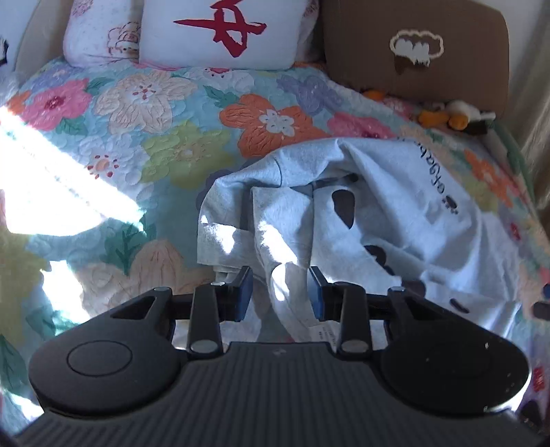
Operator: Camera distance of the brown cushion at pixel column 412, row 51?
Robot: 46.0 centimeters
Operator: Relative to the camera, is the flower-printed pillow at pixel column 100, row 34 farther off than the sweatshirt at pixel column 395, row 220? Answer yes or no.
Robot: yes
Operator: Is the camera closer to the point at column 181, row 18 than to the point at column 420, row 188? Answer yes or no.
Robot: no
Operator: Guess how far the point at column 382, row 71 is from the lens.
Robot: 50.4 centimeters
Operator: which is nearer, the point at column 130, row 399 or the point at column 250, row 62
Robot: the point at column 130, row 399
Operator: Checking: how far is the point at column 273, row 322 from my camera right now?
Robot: 19.9 centimeters
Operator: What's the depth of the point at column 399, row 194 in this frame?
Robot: 27.7 centimeters
